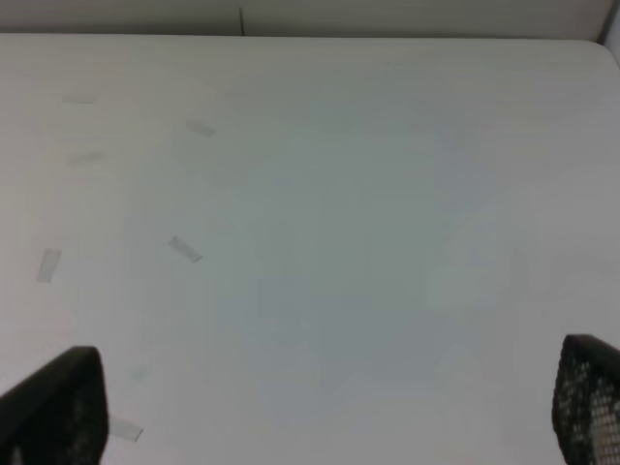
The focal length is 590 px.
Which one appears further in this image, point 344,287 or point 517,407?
point 344,287

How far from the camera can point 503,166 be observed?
550mm

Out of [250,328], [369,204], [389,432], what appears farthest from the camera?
[369,204]

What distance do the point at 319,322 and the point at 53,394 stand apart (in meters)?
0.354

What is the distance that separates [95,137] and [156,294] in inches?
7.74

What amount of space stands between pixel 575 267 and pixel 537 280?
0.036m

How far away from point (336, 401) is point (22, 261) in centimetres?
26.9

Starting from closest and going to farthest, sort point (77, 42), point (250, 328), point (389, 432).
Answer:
point (389, 432) < point (250, 328) < point (77, 42)

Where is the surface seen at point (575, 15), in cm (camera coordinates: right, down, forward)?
(29.8, -24.6, 67.4)

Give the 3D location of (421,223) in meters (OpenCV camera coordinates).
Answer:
(0.093, -0.008, 0.503)

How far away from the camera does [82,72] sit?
62.5cm

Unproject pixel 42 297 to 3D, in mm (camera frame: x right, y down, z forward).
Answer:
(-203, 49, 447)

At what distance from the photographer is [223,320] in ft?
1.436

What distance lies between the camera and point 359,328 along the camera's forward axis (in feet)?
1.428

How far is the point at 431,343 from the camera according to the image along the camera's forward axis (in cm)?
42.9

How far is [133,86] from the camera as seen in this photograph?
61.2 cm

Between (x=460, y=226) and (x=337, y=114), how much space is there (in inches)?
6.94

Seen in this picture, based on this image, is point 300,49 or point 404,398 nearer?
point 404,398

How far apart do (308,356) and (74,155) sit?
0.296 metres

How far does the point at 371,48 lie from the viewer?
0.667 metres

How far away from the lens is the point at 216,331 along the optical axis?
432 millimetres

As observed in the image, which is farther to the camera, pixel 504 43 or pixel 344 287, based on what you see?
pixel 504 43

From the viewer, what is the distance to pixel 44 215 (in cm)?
49.9
